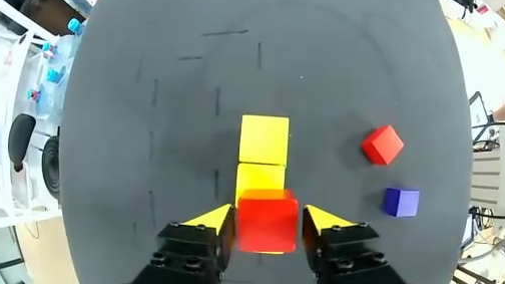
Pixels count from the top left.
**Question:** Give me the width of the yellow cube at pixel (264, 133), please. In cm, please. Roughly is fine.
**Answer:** 3 centimetres

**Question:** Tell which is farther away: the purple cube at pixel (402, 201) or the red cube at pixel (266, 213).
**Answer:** the purple cube

